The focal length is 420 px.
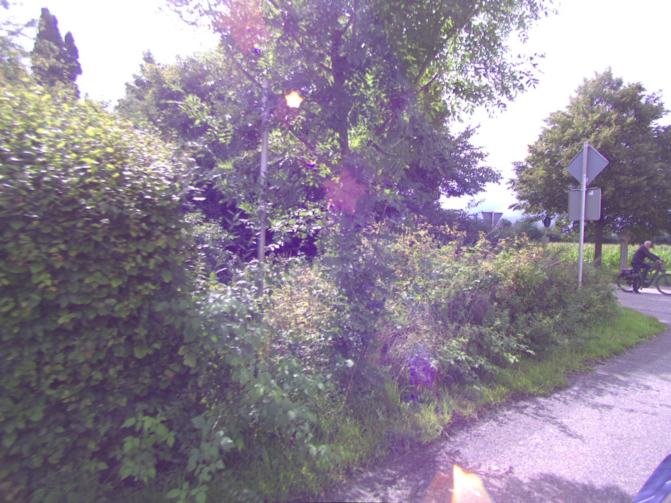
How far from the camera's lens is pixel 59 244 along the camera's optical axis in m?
2.25

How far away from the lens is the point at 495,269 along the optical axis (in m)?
5.32

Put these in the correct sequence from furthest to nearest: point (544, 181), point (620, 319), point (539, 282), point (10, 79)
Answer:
point (544, 181) > point (620, 319) > point (539, 282) > point (10, 79)

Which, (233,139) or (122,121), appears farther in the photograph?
(233,139)

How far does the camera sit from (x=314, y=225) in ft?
14.1

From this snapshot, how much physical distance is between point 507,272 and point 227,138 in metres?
3.93

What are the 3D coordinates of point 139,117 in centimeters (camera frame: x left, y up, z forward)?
(155, 102, 334)

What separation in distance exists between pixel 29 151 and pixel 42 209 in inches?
14.4

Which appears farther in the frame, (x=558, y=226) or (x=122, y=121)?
(x=558, y=226)

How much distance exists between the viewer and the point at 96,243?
234 cm

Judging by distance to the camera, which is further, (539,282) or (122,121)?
(539,282)

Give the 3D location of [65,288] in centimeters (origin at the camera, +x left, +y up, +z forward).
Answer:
(143, -19, 225)

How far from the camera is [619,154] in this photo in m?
18.9

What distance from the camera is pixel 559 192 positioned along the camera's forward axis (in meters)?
20.8

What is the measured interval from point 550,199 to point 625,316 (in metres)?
13.9

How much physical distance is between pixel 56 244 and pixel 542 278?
576 cm

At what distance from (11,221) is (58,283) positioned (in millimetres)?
364

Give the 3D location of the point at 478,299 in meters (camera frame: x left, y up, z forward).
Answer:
(-1.86, -0.59, 5.33)

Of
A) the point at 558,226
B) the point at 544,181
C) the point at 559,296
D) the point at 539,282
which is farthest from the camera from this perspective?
the point at 558,226

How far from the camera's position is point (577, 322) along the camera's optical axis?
23.6 feet

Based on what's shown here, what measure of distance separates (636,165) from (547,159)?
436 centimetres

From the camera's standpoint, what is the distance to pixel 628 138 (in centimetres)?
1954

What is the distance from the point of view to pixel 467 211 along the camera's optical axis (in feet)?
32.0
